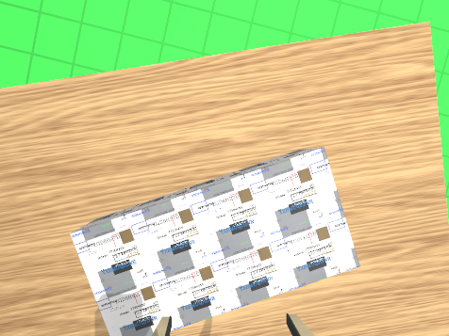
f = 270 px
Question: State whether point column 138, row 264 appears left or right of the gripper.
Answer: left

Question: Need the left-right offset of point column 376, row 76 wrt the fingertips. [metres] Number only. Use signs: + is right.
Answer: 0.187

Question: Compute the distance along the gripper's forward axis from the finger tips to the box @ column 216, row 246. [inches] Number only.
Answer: 4.4

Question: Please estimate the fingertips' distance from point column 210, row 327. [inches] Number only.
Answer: 8.5

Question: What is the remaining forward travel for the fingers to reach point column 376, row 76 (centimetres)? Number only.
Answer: 18.2

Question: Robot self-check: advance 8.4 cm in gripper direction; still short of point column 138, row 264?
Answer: Yes.

